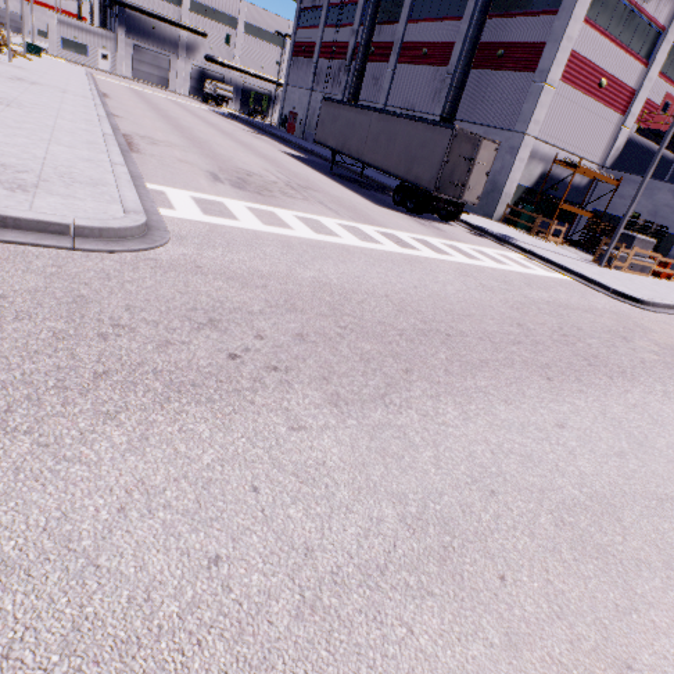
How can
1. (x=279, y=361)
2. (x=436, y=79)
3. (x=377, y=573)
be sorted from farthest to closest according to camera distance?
(x=436, y=79) → (x=279, y=361) → (x=377, y=573)

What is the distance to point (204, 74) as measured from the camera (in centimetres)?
7512

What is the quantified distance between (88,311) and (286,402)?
258 centimetres

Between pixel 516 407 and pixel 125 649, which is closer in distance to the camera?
pixel 125 649

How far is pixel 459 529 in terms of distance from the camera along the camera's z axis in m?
3.51

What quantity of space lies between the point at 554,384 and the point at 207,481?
18.2 ft

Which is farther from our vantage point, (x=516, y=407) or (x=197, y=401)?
(x=516, y=407)

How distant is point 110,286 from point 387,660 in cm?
541

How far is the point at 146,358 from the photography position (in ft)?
15.5

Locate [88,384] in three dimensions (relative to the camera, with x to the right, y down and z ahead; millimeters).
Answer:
(-2179, 440, 4136)

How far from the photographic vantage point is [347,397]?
195 inches

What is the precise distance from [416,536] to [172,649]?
1.80 m

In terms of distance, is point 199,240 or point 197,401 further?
point 199,240

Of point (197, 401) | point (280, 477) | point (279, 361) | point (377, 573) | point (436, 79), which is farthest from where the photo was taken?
point (436, 79)

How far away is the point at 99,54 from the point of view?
69.0 m

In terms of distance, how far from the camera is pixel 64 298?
17.9 feet

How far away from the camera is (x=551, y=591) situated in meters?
3.13

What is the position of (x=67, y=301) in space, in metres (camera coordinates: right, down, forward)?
(-3.05, -0.38, 5.41)

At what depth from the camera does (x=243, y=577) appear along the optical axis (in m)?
2.76

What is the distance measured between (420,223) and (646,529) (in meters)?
16.3

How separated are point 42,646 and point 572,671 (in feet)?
9.89

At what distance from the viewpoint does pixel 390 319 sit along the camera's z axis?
7.54 metres

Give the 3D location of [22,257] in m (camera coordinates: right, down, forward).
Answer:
(-4.01, -1.00, 6.20)
